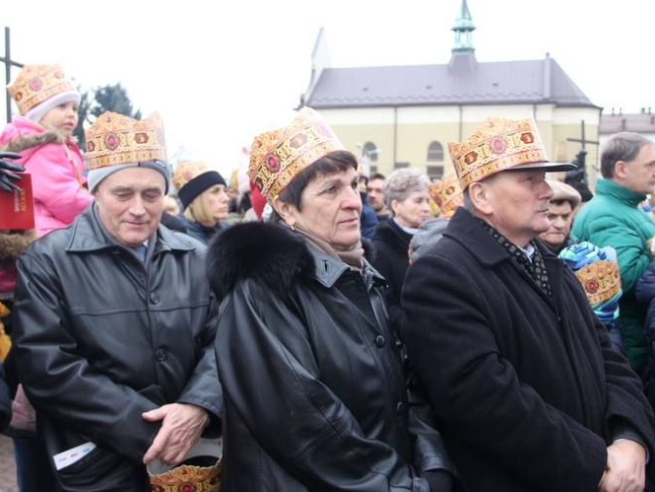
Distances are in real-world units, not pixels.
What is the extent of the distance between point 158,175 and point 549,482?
206 cm

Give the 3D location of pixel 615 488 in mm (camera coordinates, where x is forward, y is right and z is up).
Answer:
(2471, 1034, -871)

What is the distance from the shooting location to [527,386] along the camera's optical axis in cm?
248

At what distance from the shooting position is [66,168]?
407 centimetres

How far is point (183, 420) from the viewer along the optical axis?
8.82ft

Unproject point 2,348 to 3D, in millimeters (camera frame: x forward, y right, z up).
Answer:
(3731, -1789, -564)

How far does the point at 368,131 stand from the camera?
58467 mm

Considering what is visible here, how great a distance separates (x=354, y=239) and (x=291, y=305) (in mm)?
401

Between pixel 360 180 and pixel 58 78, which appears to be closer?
pixel 58 78

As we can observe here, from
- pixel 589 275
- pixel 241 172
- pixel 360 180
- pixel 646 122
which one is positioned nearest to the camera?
pixel 589 275

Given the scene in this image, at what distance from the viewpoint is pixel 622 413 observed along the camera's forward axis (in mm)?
2645

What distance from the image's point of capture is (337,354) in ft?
7.66

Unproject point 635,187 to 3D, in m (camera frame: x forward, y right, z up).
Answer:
(4.78, 2.14, 0.40)

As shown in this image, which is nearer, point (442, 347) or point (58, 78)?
point (442, 347)

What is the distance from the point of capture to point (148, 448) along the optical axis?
2.64 m

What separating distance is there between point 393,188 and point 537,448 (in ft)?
10.8

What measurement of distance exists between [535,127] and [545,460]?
4.44 feet

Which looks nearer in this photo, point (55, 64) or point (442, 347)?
point (442, 347)

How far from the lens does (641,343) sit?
4402 mm

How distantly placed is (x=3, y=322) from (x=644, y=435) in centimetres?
325

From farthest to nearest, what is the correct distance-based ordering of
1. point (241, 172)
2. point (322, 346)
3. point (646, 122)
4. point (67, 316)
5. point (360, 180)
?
point (646, 122), point (360, 180), point (241, 172), point (67, 316), point (322, 346)

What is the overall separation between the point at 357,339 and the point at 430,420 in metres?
0.56

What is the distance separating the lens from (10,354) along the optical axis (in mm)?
2977
